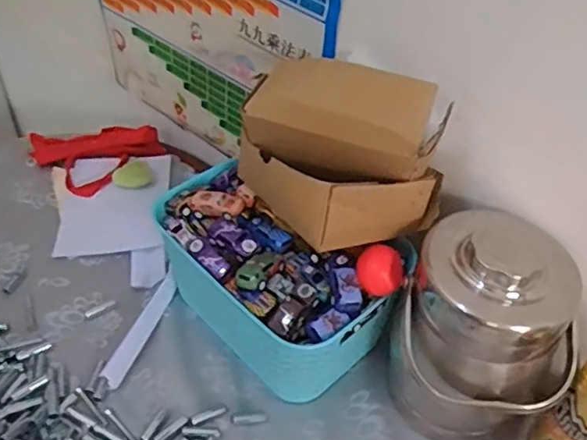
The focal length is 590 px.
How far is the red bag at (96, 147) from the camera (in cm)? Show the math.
Edges: (32, 159), (165, 148)
True size ≈ 21.2 cm
Size in pixels = √((165 − 32)² + (159 − 148)²) = 133 px
Distance from the camera = focal length × true size ÷ size in pixels = 590 × 21.2 ÷ 133 = 94.0 cm
